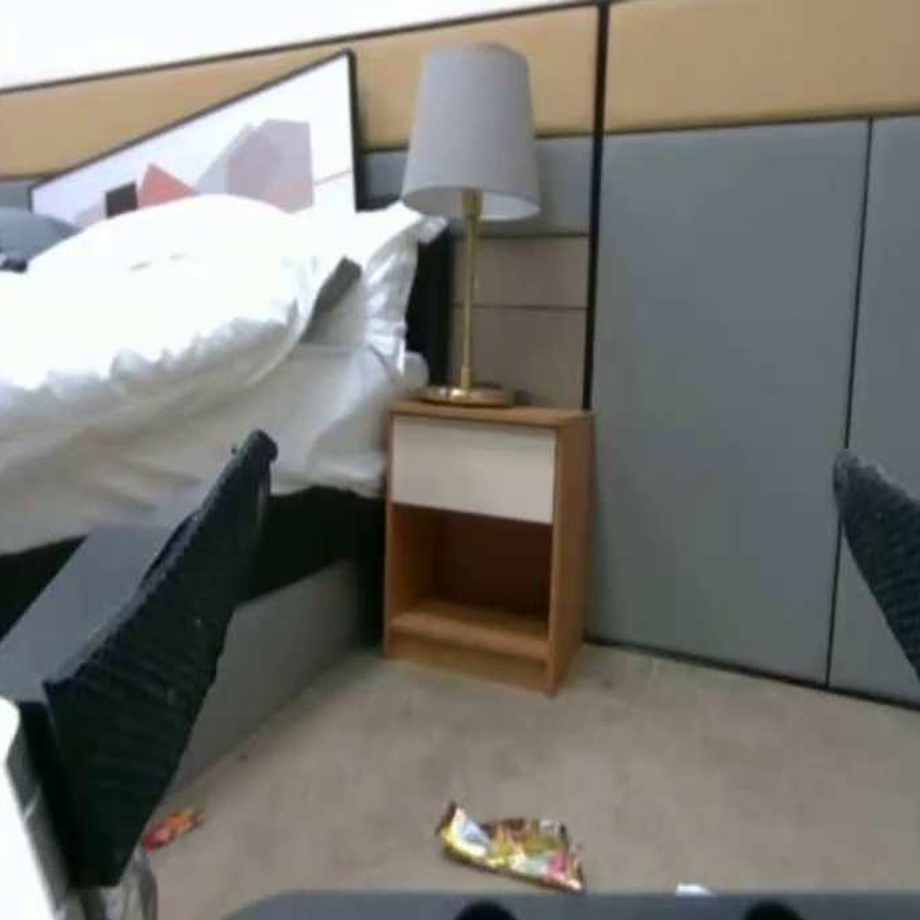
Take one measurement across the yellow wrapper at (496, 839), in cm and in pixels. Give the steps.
Actual size ≈ 19.4 cm
Edges: (437, 825), (579, 860)
Size in pixels = √((579 - 437)² + (860 - 825)²) = 146 px
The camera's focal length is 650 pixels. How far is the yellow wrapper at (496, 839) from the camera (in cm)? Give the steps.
Depth = focal length · actual size / size in pixels = 650 · 19.4 / 146 = 86.4 cm
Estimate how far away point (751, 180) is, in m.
1.377
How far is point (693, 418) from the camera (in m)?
1.457
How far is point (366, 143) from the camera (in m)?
1.714
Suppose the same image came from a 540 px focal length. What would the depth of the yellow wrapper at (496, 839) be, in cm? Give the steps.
Depth = focal length · actual size / size in pixels = 540 · 19.4 / 146 = 71.8 cm
